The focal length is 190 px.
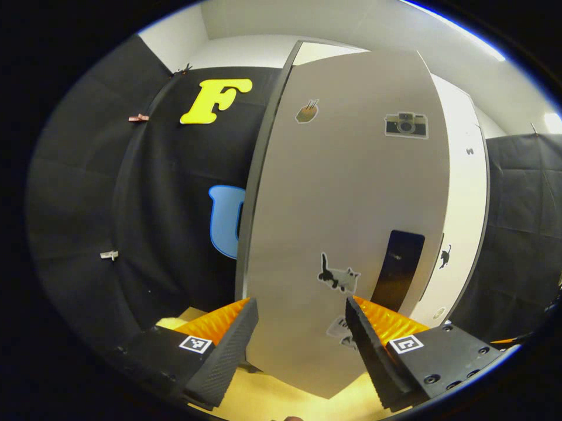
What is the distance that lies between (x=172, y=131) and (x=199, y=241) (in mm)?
558

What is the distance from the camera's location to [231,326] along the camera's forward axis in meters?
0.10

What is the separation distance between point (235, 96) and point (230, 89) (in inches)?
2.55

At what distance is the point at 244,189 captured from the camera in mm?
659

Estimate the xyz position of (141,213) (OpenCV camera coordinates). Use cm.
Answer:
(-61.5, 1.0, 65.4)

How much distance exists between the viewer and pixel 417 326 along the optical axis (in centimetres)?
6.8

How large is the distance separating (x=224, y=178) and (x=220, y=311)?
607 millimetres

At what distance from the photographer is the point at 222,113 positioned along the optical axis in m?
0.67

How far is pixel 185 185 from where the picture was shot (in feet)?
2.17

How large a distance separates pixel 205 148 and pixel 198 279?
58.5 cm

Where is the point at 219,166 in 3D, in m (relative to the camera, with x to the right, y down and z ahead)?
(-0.235, -0.185, 0.661)

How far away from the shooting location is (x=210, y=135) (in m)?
0.66

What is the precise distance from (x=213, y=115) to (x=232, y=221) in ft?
1.70

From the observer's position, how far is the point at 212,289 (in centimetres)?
65.7

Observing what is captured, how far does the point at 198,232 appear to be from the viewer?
25.95 inches

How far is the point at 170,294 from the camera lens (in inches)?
25.90

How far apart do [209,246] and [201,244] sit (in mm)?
37

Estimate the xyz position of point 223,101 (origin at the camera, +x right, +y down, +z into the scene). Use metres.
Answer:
(-0.271, -0.542, 0.667)
